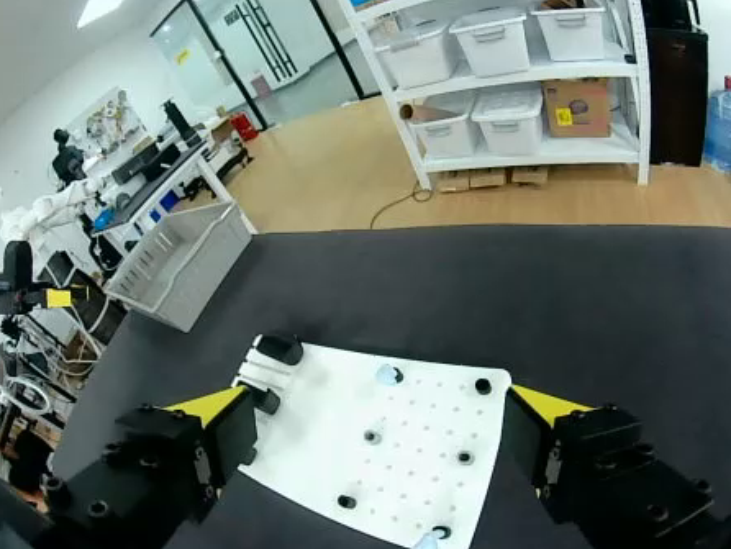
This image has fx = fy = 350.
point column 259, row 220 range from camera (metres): 2.50
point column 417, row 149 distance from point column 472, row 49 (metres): 0.64
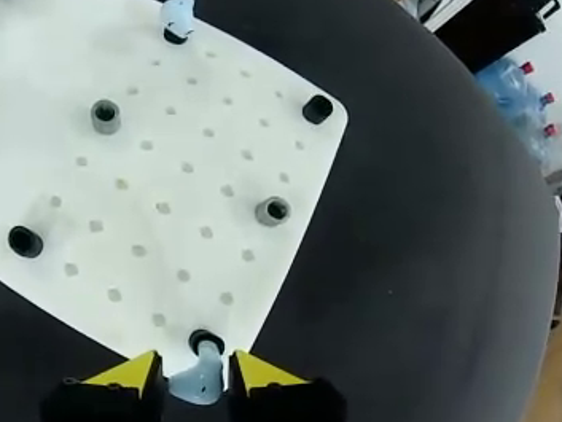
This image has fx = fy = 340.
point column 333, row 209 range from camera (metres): 0.17
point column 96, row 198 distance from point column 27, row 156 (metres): 0.04
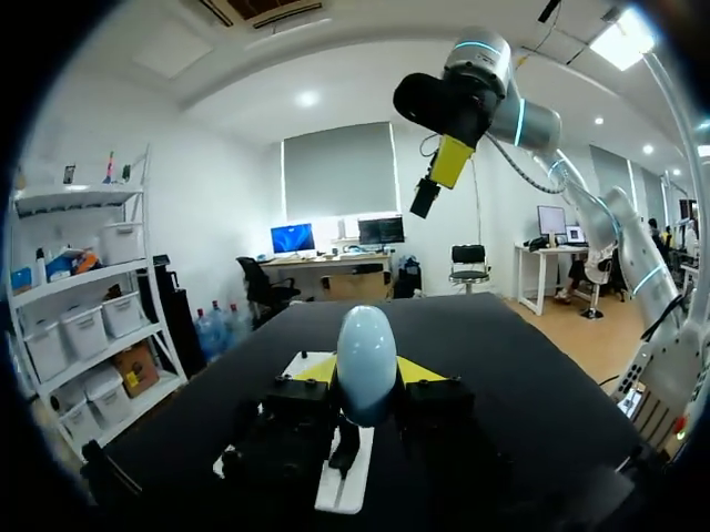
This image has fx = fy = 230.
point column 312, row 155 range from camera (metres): 2.89
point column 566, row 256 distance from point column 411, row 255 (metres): 2.25
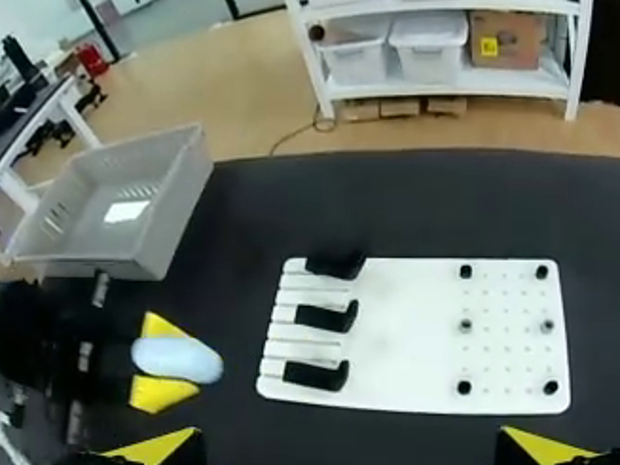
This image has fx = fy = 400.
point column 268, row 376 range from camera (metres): 0.38
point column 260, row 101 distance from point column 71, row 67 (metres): 2.81
